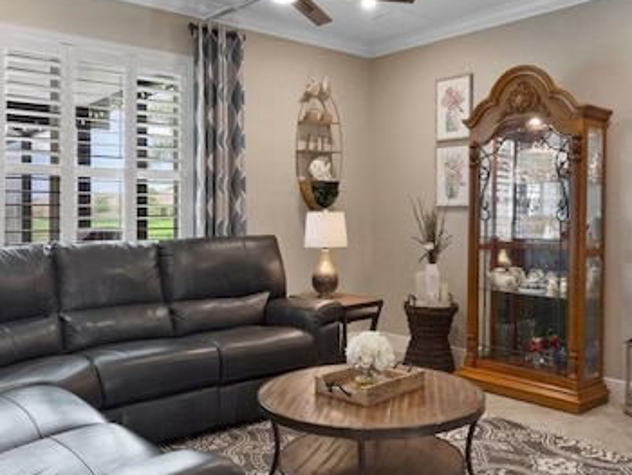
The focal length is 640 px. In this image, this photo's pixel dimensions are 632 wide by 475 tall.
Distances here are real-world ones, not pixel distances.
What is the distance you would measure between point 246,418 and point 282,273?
116cm

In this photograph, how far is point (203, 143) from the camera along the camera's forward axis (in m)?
4.91

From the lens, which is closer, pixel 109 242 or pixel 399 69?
pixel 109 242

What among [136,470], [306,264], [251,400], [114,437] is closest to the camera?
[136,470]

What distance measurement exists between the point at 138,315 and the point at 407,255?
2.71 metres

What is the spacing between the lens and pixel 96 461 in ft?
7.21

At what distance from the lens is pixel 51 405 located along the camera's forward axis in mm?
2753

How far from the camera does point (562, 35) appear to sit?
4609 millimetres

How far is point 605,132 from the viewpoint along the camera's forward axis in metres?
4.34

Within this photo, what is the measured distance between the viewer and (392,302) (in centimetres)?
604

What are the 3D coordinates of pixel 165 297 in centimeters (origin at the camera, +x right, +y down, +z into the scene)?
(-97, 38, 425)

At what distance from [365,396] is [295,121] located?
3378mm

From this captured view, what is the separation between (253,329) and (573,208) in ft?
7.34

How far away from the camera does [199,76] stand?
4.90 meters

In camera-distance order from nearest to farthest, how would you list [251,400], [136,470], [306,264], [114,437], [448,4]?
[136,470]
[114,437]
[251,400]
[448,4]
[306,264]

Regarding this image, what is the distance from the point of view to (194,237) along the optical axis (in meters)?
4.89

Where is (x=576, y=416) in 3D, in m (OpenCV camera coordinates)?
(1.64, 1.12, 4.06)

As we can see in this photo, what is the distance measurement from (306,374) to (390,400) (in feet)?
1.82

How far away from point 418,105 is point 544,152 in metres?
1.66

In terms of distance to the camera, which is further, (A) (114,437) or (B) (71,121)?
(B) (71,121)

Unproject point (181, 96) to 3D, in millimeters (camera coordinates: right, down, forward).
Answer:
(-1034, -1095, 4974)

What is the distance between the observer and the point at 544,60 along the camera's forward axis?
474cm
